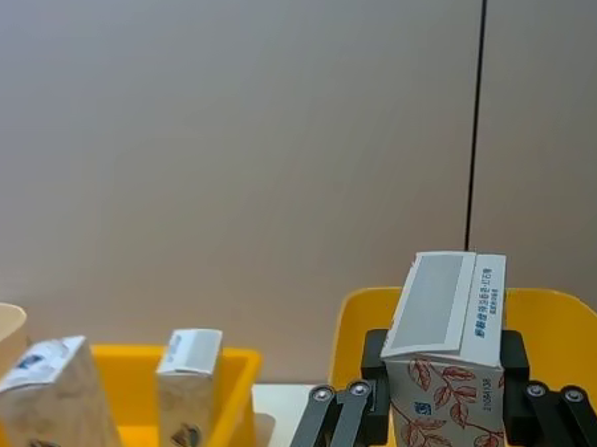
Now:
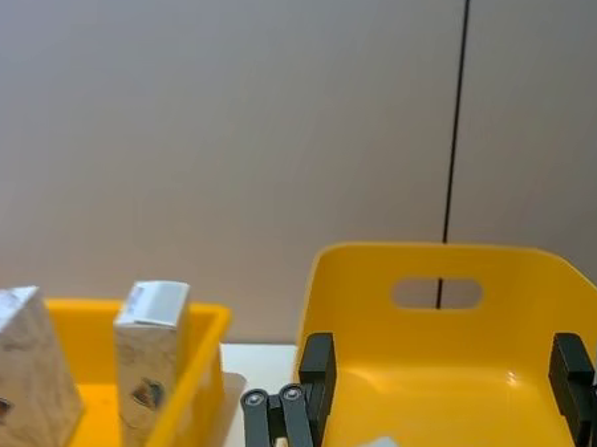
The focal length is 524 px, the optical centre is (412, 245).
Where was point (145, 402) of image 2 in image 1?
[183, 445]
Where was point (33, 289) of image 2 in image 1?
[82, 339]
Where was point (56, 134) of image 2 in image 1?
[101, 191]
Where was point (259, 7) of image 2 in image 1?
[286, 70]
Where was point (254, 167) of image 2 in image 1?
[282, 217]
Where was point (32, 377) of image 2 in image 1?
[81, 422]
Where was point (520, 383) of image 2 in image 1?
hidden
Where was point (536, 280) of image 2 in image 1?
[554, 320]
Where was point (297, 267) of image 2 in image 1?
[324, 310]
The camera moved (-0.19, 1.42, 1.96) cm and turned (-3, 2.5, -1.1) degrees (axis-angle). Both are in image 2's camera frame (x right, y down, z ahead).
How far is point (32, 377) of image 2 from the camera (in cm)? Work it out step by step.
Match in image 1: (81, 422)
Lens distortion: small
Corrected for the turn = (81, 422) rotated by (3, -2.5, 1.1) degrees = (51, 390)
Shift in x = 51 − 32 = 19 px
Pixels from centre = 51 − 412 = -361 px
Depth = (focal length × move right − pixels from centre × move ahead) ÷ shift = (524 × (-0.19) − (-361) × 1.96) ÷ 19 = (-99.56 − (-707.56)) ÷ 19 = 608 ÷ 19 = 32.0 cm
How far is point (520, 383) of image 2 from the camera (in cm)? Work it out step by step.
Match in image 1: hidden, so can't triangulate
Depth by eye ≈ 45.6 cm
